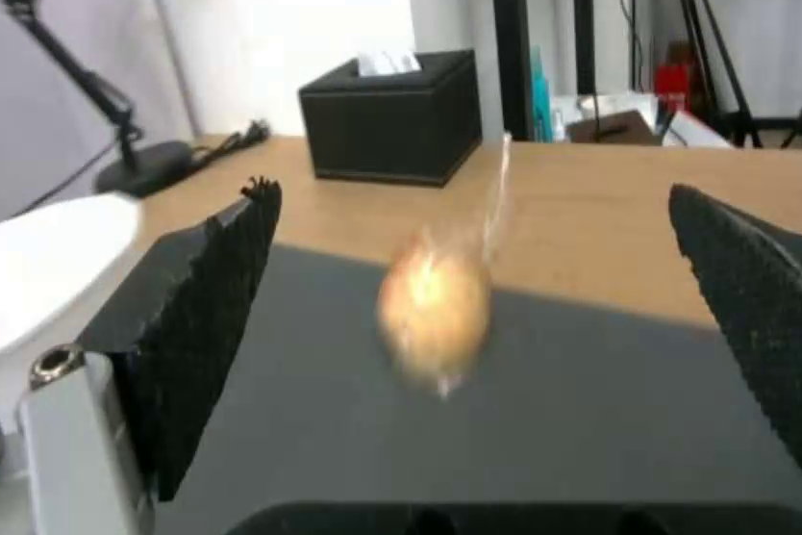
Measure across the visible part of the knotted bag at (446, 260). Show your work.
Physical span ~ 7.0 cm
Edges: (400, 252), (491, 268)
Apparent span = sqrt((491 - 400)**2 + (268 - 252)**2) = 92 px
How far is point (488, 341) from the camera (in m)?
0.338
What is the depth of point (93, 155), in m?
1.047
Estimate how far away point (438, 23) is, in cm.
69.5
